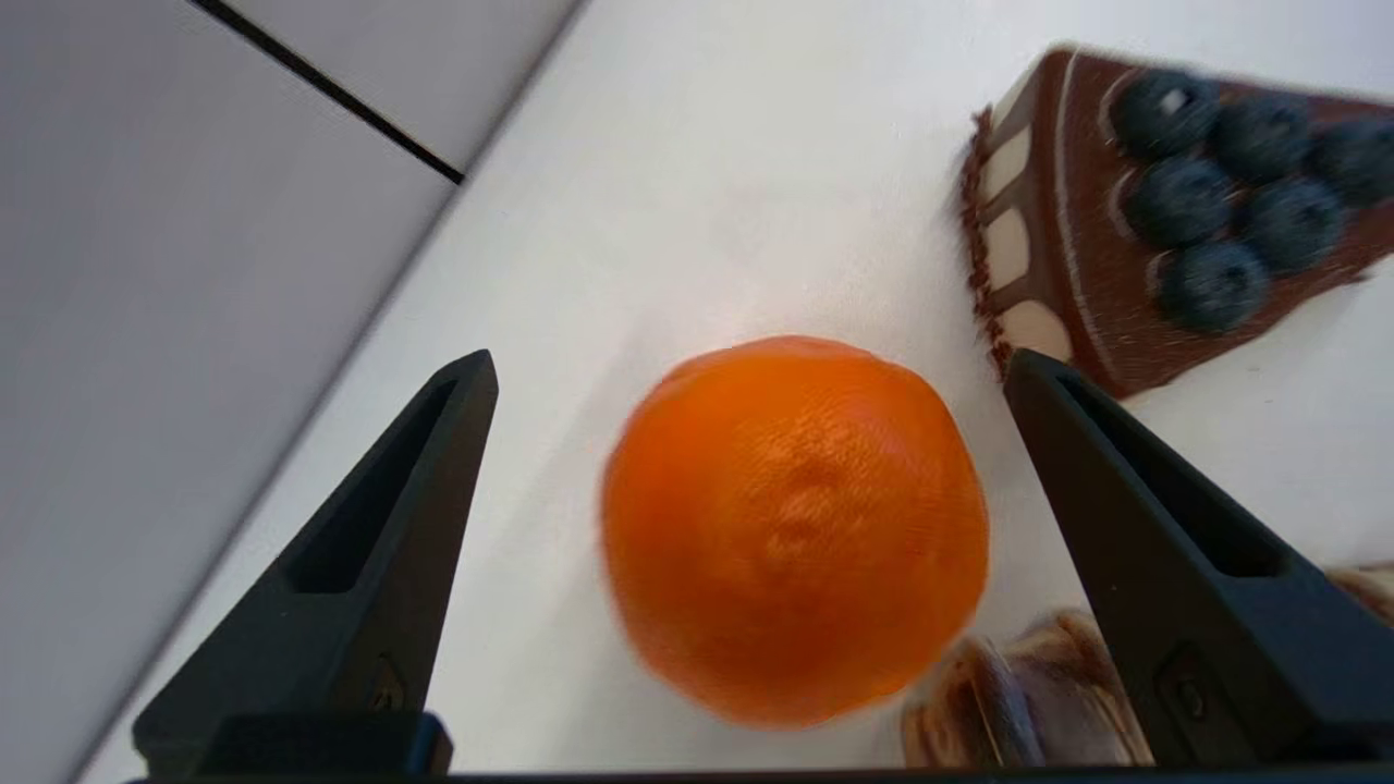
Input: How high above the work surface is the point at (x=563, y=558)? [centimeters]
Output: 0.0cm.
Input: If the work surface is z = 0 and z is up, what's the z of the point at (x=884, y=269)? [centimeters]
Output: 0.0cm.
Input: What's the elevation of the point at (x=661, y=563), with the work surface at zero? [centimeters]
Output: 7.1cm.
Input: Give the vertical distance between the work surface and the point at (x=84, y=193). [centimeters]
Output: 8.5cm.
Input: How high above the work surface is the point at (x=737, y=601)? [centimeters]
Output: 7.4cm.
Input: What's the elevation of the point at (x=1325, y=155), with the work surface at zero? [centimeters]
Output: 4.8cm.
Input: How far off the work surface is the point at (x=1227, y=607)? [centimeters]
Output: 10.5cm.
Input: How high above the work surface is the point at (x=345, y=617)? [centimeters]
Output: 12.0cm.
